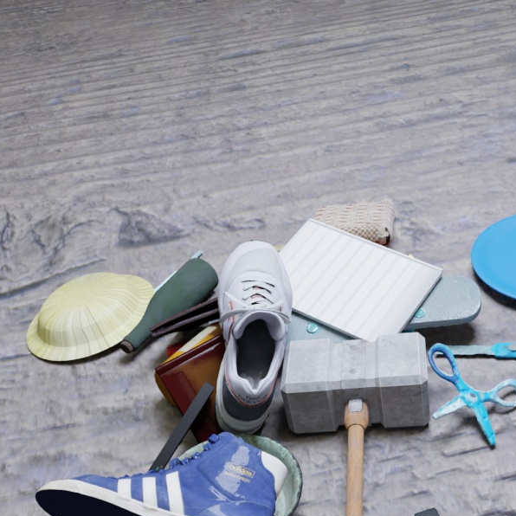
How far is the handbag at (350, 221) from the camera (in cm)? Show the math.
Edges: (316, 212), (391, 240)
Physical span across the view ~ 11.9 cm
Apparent span = sqrt((391 - 316)**2 + (240 - 212)**2) = 80 px
Focal length ~ 790 px
Distance = focal length * physical span / apparent span = 790 * 11.9 / 80 = 117.5 cm
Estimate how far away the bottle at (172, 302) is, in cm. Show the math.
Edges: (119, 345), (214, 268)
Physical span across the view ~ 16.6 cm
Apparent span = sqrt((214 - 119)**2 + (345 - 268)**2) = 122 px
Distance = focal length * physical span / apparent span = 790 * 16.6 / 122 = 107.5 cm
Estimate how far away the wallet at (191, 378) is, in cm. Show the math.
Edges: (204, 340), (203, 441)
Physical span across the view ~ 11.7 cm
Apparent span = sqrt((204 - 203)**2 + (441 - 340)**2) = 101 px
Distance = focal length * physical span / apparent span = 790 * 11.7 / 101 = 91.5 cm
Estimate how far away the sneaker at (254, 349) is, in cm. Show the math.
Edges: (253, 241), (253, 433)
Physical span across the view ~ 21.5 cm
Apparent span = 433 - 241 = 192 px
Distance = focal length * physical span / apparent span = 790 * 21.5 / 192 = 88.5 cm
